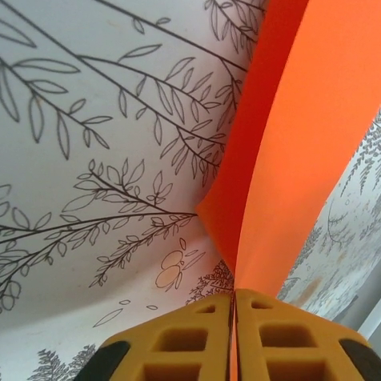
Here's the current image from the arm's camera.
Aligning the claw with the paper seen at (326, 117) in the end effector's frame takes 1.4 in right and 1.8 in up.
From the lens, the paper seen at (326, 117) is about 4.8 in away.
